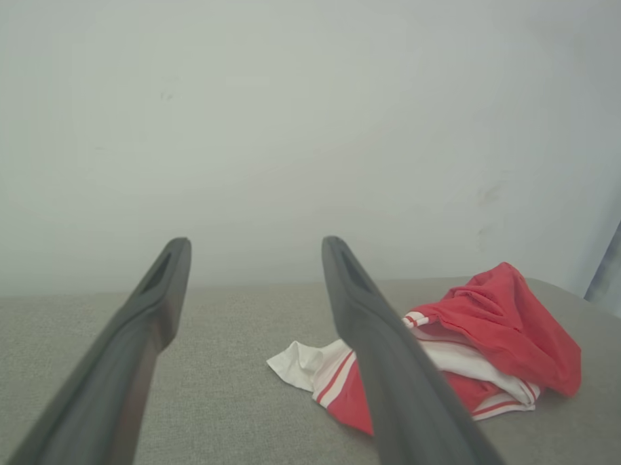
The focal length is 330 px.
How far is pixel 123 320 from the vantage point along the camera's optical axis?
6.8 cm

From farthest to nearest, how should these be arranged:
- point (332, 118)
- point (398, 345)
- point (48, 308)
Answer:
point (332, 118) → point (48, 308) → point (398, 345)

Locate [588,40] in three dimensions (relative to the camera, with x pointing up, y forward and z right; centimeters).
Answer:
(42.5, 76.4, 61.4)

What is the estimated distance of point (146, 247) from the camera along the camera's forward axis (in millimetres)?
578

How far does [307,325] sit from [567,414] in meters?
0.26

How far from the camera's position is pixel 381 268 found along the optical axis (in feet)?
2.60

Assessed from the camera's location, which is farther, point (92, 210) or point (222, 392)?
point (92, 210)

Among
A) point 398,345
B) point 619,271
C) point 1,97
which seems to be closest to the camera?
point 398,345

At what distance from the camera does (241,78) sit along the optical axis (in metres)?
0.54

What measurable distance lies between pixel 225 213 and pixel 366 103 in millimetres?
336

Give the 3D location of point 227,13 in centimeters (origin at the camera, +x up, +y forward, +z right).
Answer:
(34.6, 49.7, -12.9)

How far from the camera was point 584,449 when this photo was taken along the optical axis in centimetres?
30.1

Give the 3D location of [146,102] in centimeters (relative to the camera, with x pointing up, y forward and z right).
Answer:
(20.9, 49.7, -26.2)

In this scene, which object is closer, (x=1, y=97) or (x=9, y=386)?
(x=9, y=386)

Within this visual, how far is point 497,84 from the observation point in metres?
0.72

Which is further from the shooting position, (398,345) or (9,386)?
(9,386)

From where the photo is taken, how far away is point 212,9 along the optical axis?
48.6 cm

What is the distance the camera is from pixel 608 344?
0.47 meters

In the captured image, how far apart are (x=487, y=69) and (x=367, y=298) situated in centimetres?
78.9

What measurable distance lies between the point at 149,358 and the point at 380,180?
672 mm

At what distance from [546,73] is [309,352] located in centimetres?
80.9

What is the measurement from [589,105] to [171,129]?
3.122ft

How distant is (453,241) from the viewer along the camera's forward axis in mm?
839
